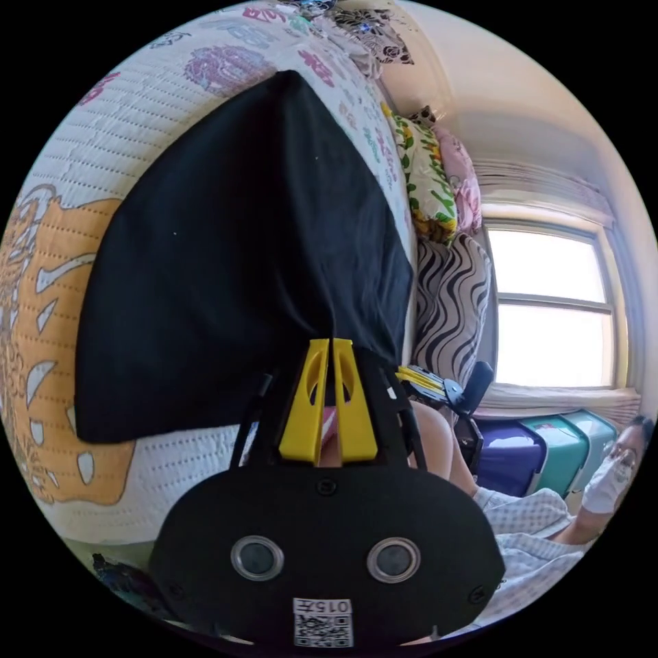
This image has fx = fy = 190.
Between point <475, 471> and point <469, 290>, the greater distance from the camera belongs to point <469, 290>.
The z-distance from the camera to point <484, 236> is 1433 mm.
The range from the camera to point <447, 350> is 940 mm.
Straight-line distance, point <484, 236> to point <423, 258>: 963 mm.
Measured from the camera, point <423, 258> is 1314 mm away.
As the crow flies, point <467, 358> to point <447, 331> is 220 mm.
Point <475, 471> and point <447, 350> are 703 mm apart.
The camera sees point <447, 331> at a depth of 967 mm.
